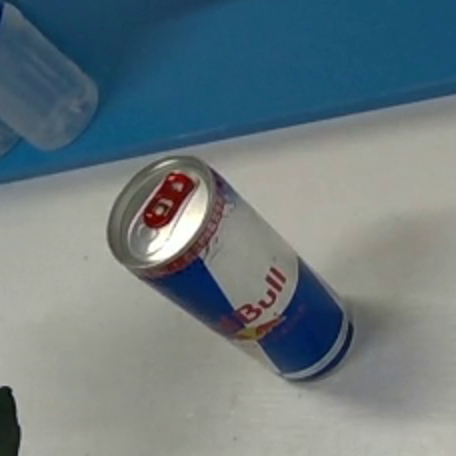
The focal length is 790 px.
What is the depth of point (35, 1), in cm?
68.8
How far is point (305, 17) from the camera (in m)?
0.50
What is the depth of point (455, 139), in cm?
41.7
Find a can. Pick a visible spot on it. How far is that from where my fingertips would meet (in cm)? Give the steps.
Where the fingertips would meet: pixel (238, 414), depth ≈ 14.9 cm
Can: pixel (185, 235), depth ≈ 30.0 cm
Forward = object depth - fingertip depth = 30.0 - 14.9 = 15.1 cm
Right of the fingertips ≈ -2.6 cm
Down from the fingertips ≈ -4.9 cm
Distance = √(forward² + right² + down²) = √(15.1² + (-2.6)² + (-4.9)²) = 16.1 cm
